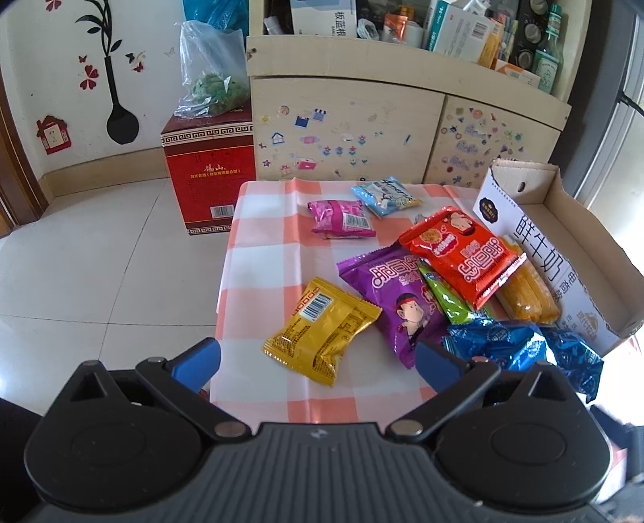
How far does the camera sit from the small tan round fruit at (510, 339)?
Not in frame.
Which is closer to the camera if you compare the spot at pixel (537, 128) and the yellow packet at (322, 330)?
The yellow packet at (322, 330).
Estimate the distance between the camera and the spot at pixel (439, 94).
34 centimetres.
